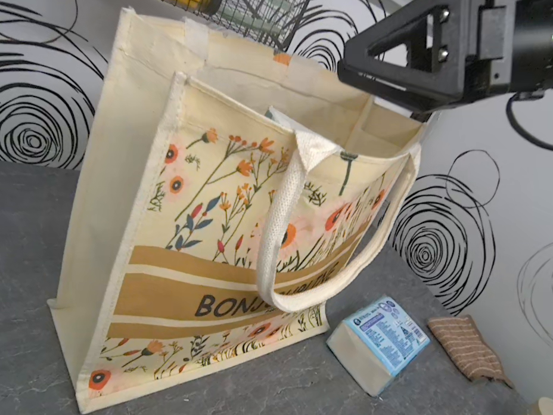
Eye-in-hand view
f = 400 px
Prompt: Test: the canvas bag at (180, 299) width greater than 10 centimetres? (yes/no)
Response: Yes.

